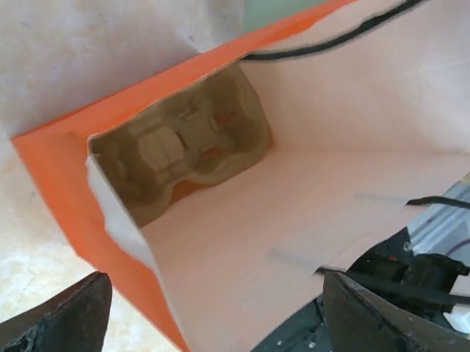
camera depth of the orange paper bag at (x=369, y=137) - 30cm
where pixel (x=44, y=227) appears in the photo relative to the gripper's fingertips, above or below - above
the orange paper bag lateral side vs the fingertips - right
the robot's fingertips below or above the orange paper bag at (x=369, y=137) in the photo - below
